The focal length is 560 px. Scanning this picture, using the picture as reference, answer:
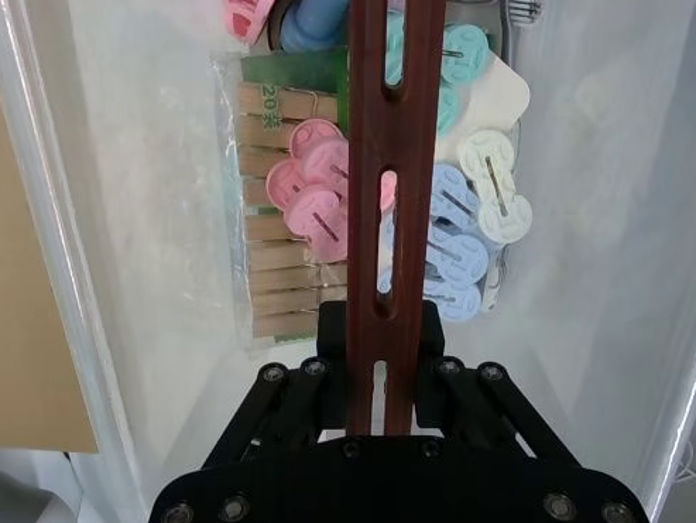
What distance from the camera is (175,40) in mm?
248

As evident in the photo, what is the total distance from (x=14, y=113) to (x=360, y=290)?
282 mm

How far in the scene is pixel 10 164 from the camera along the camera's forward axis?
0.34 metres

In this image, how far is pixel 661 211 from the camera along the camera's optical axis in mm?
283

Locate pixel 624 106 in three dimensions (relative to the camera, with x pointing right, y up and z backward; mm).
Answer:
(126, 70, -253)

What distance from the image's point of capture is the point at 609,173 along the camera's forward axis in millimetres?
270

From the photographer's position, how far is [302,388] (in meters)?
0.15

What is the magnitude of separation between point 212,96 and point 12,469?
23.31 inches

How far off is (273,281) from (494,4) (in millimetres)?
158

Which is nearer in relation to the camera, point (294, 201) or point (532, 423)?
point (532, 423)

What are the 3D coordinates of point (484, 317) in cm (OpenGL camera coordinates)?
(7.7, -3.1, -31.3)

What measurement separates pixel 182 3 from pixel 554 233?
211 millimetres

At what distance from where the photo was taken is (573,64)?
0.812 ft

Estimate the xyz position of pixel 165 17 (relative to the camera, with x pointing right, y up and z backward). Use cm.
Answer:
(-8.2, 10.9, -24.5)

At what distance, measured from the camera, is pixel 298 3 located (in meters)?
0.23

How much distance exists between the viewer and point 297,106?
0.770ft

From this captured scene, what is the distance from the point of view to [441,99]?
222mm

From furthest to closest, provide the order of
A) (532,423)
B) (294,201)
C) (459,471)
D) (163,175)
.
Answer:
1. (163,175)
2. (294,201)
3. (532,423)
4. (459,471)

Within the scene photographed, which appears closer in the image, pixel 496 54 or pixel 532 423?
pixel 532 423

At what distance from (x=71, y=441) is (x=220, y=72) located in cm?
36.7

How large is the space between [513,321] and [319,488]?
9.04 inches

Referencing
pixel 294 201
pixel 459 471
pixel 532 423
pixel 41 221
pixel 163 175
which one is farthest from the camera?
pixel 41 221

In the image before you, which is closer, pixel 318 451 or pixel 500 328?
pixel 318 451
